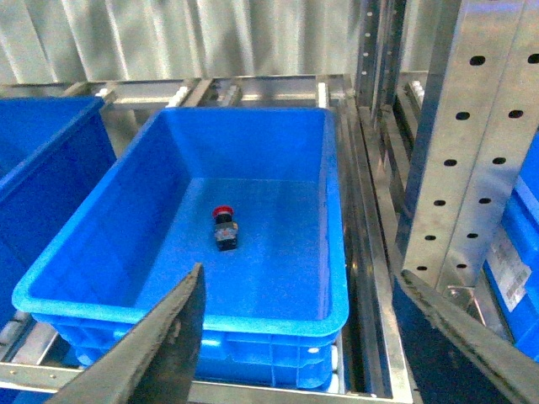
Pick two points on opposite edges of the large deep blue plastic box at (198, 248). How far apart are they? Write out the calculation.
Physical size ≈ 33.3 cm
Opposite edges: (47, 248), (343, 248)
Size in the image = 343 − 47 = 296 px
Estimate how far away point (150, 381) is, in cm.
6.7
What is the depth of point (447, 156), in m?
0.309
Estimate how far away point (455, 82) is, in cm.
26.9
